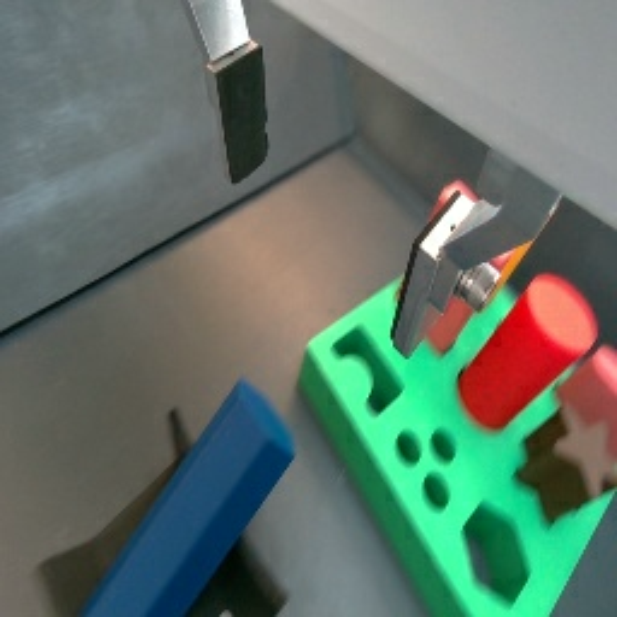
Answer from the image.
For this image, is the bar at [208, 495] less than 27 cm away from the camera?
yes
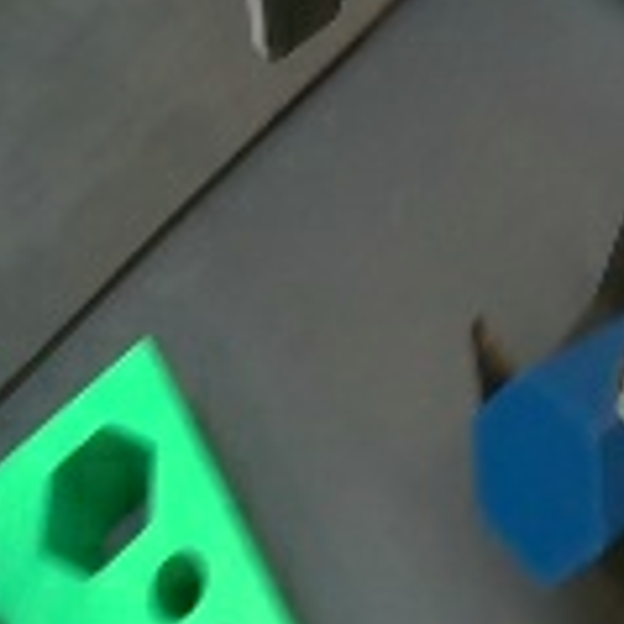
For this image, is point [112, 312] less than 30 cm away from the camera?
no
